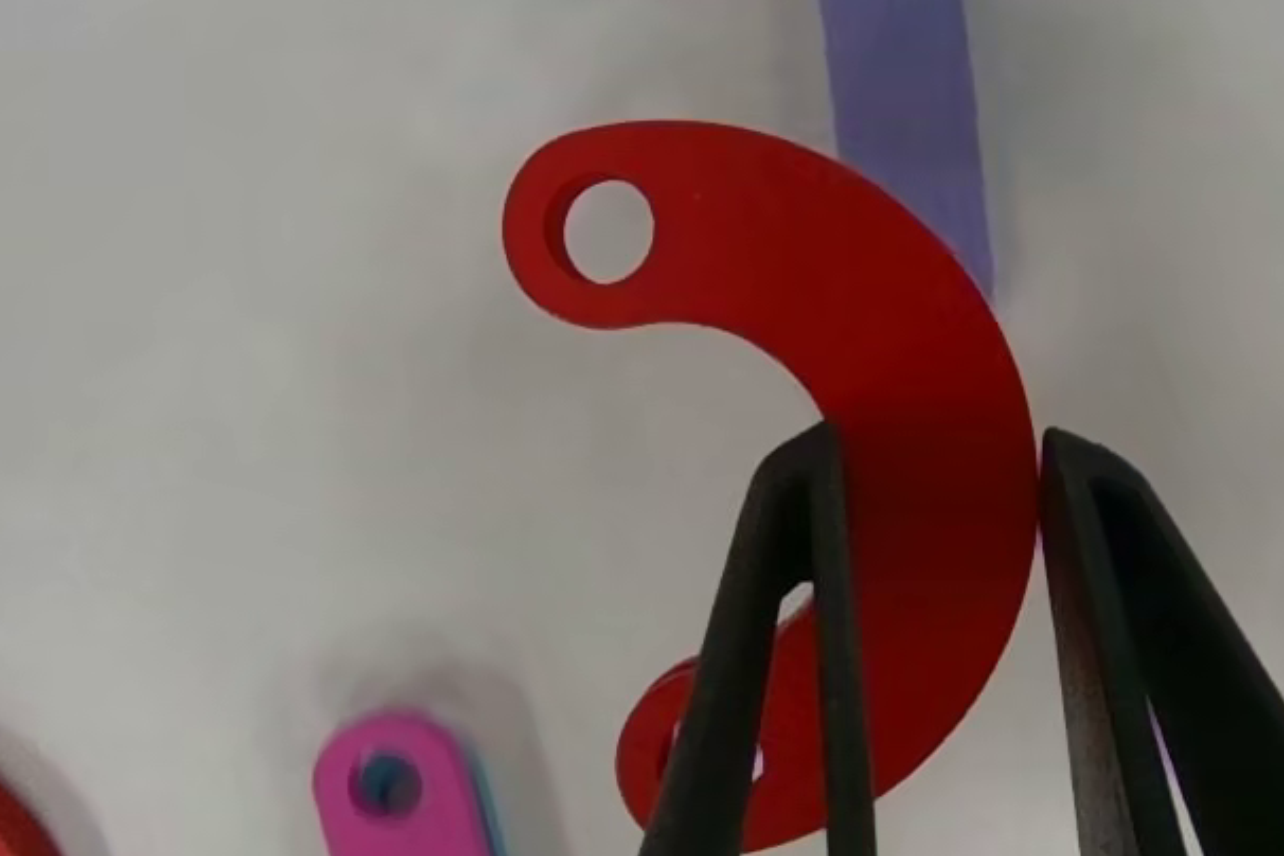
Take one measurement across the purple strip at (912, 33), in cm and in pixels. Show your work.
Physical size ≈ 1.8 cm
Opposite edges: (824, 45), (967, 27)
Size in the image = √((967 − 824)² + (45 − 27)²) = 144 px
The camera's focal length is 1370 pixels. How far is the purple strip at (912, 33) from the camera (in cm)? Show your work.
Distance = focal length × physical size / size in the image = 1370 × 1.8 / 144 = 17.1 cm
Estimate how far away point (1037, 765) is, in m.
0.189
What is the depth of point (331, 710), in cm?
18.7
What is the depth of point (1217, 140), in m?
0.181
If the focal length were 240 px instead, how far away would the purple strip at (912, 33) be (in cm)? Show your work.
Distance = focal length × physical size / size in the image = 240 × 1.8 / 144 = 3.0 cm
